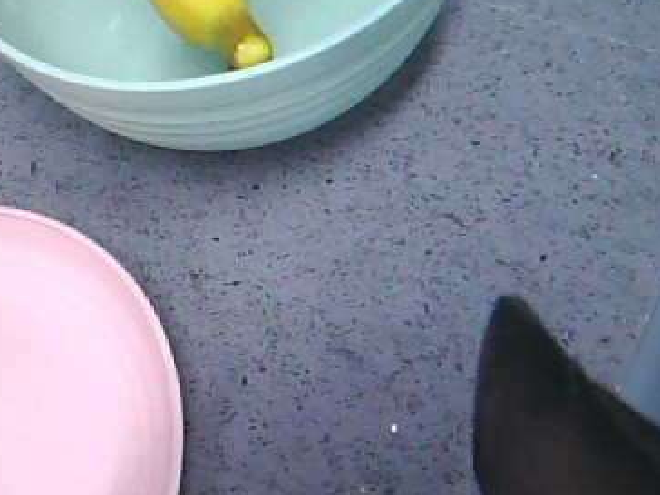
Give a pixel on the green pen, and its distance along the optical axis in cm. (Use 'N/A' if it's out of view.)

N/A

Determine whether the green bowl at (379, 20) is located at a distance greater than 50 centimetres from the camera. (Use 'N/A' if it's out of view.)

nope

how far away is the spot at pixel (93, 425) from the spot at pixel (174, 144)
No need to be exact. Use a full sentence.

From the spot at pixel (174, 144) to the spot at pixel (93, 425) it is 10 centimetres.

